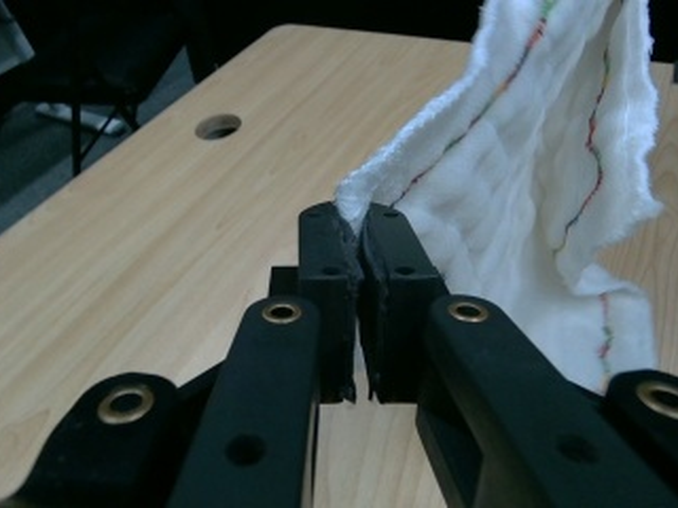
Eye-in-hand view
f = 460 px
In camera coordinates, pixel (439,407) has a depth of 3 inches.
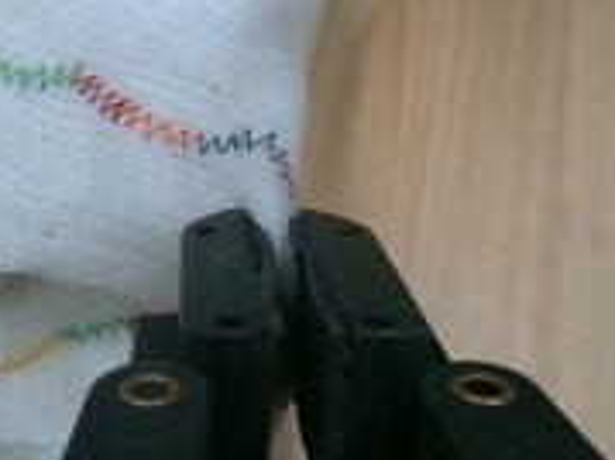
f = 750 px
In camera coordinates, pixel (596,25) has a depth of 7 inches.
